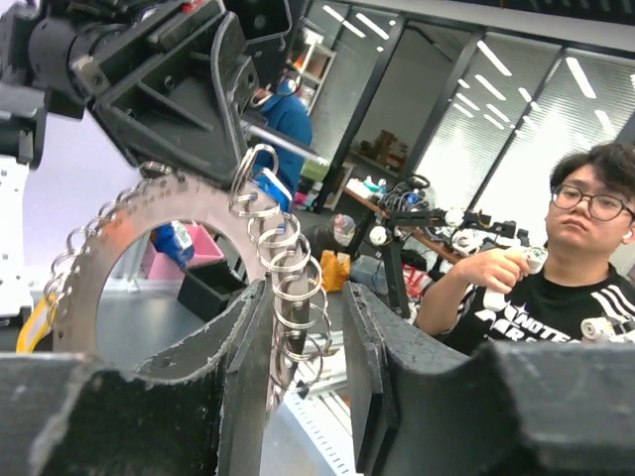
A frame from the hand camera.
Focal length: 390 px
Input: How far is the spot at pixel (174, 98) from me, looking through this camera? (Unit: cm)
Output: about 21.0 cm
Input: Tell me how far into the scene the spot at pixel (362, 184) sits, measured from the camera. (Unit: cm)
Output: about 309.7 cm
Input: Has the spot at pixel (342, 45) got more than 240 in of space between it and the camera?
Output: no
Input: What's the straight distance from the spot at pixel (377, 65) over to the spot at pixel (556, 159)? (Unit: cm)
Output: about 223.4 cm
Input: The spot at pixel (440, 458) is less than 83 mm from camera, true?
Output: yes
